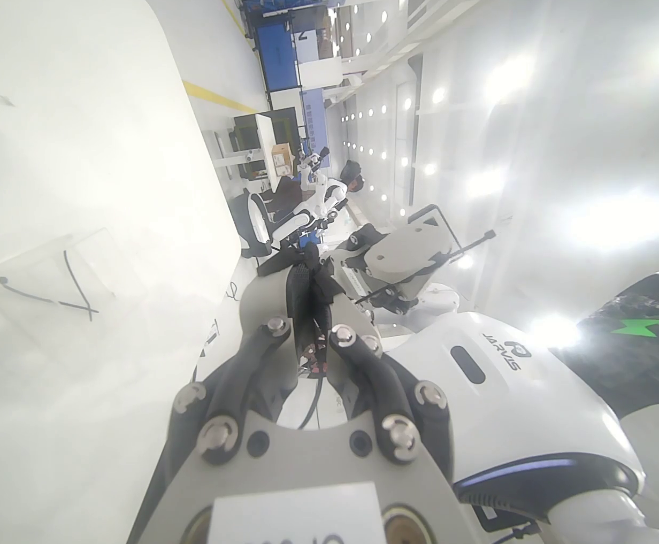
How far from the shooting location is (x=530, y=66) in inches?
131.86

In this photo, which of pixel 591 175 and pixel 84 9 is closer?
pixel 84 9

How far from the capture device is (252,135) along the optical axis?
8.882ft

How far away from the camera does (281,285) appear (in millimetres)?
110

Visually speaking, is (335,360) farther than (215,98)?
No

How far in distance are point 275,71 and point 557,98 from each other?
4.724 m

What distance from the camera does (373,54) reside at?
548.4 cm

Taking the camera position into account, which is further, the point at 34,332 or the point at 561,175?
the point at 561,175

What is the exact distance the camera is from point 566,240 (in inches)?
133.52

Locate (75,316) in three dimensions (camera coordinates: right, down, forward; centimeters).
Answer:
(-27.4, 4.8, 23.9)

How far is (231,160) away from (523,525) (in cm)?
243.4

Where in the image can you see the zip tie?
(467, 245)

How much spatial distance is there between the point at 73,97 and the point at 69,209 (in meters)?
0.152

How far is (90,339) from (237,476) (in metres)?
0.318

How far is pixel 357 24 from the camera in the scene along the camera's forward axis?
17.211 feet

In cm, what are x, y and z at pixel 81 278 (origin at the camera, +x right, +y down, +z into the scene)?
(-28.2, 0.8, 25.2)

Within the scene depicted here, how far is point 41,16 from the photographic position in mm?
257

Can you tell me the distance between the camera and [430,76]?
15.772 feet
